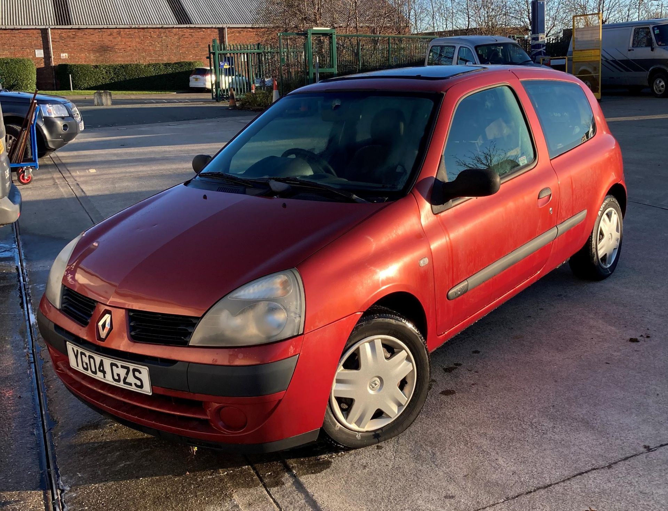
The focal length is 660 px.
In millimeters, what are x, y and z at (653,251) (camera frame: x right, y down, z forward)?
(2699, -34, 5590)

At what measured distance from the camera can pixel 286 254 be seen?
2.72 meters

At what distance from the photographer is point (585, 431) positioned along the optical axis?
3.03 meters

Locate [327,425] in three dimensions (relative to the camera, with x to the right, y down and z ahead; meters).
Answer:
(-0.03, 0.70, 2.75)

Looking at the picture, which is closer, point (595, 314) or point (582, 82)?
point (595, 314)

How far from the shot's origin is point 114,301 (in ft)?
8.83

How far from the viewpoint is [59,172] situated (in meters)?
10.3

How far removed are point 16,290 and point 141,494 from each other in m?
3.12

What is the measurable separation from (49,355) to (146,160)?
7.88m

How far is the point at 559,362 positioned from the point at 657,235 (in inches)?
117

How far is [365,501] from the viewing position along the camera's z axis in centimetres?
261

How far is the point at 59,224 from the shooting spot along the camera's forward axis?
23.3 feet

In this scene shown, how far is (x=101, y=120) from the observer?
60.9 feet

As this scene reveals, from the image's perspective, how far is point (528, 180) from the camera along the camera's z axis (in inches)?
150

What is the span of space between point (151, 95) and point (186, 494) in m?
32.6

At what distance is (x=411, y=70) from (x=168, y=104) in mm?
22968

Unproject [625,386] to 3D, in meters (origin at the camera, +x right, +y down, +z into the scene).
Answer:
(1.50, 0.68, 3.42)

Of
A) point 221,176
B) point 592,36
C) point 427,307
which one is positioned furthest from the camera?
point 592,36

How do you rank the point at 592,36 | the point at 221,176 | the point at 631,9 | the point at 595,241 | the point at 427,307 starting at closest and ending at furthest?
the point at 427,307
the point at 221,176
the point at 595,241
the point at 592,36
the point at 631,9

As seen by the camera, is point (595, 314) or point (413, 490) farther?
point (595, 314)

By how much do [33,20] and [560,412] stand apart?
43063mm

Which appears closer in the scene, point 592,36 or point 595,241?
point 595,241

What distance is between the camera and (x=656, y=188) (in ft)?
25.9
